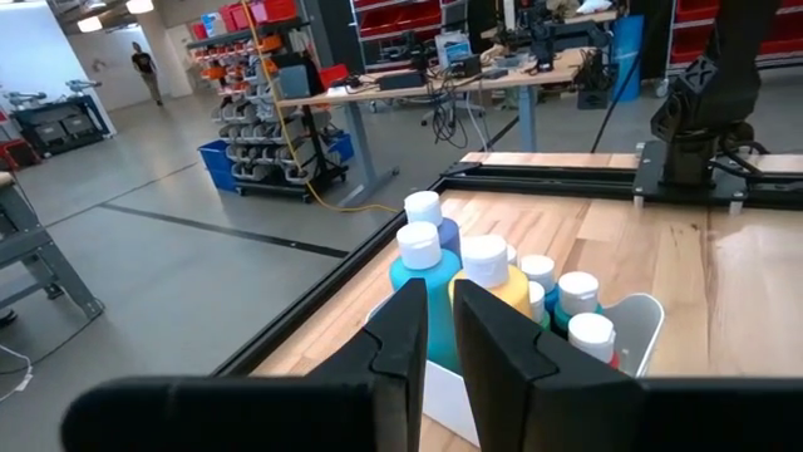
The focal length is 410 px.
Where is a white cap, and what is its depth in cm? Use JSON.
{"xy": [417, 237], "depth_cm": 26.6}
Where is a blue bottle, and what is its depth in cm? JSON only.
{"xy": [428, 263], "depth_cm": 26.8}
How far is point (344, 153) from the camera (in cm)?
351.4
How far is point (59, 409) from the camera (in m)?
1.64
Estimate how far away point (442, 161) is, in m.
3.35
